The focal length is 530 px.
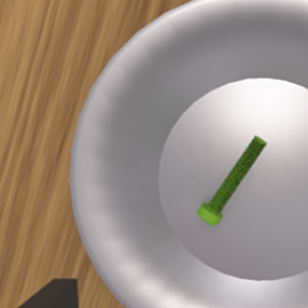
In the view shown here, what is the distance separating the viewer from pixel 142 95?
0.261m

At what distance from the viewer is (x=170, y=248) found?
27.6cm

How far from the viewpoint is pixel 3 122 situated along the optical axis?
0.954 ft

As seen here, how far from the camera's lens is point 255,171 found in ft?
0.863

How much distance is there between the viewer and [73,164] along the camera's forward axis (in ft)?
0.878

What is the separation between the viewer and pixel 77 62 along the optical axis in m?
0.278

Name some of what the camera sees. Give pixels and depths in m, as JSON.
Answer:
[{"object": "plate", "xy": [303, 196], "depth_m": 0.260}, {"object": "bolt", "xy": [230, 183], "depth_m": 0.257}]

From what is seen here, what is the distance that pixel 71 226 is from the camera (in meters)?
0.293

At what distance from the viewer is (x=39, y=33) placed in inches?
11.01
